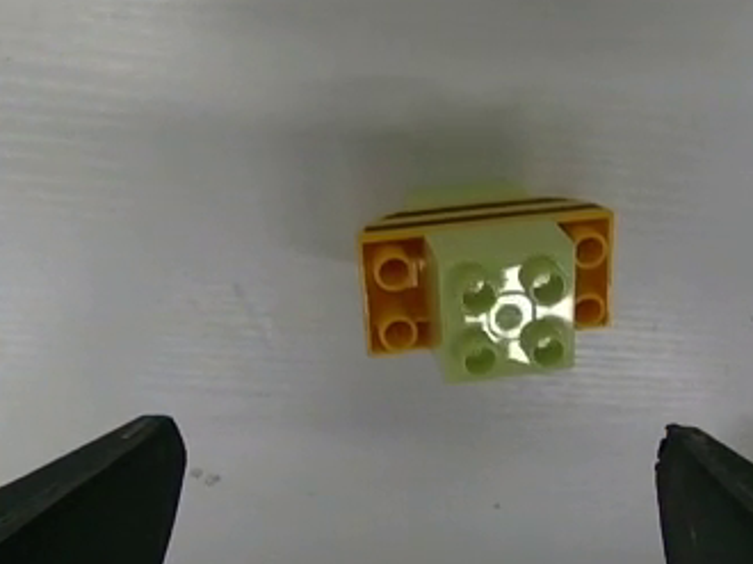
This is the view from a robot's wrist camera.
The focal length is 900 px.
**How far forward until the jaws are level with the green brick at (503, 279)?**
around 0.056 meters

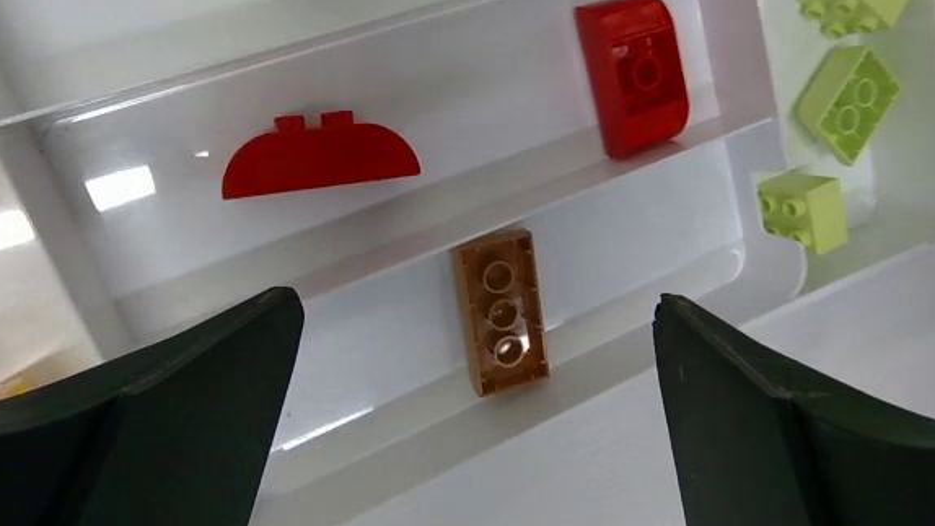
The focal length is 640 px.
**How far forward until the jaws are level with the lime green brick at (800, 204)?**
around 0.112 meters

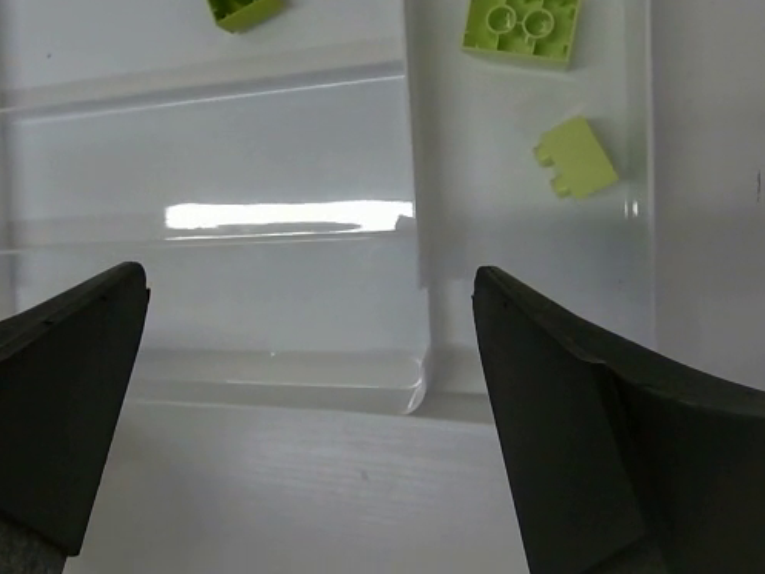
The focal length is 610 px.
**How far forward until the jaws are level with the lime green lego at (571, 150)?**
around 0.097 meters

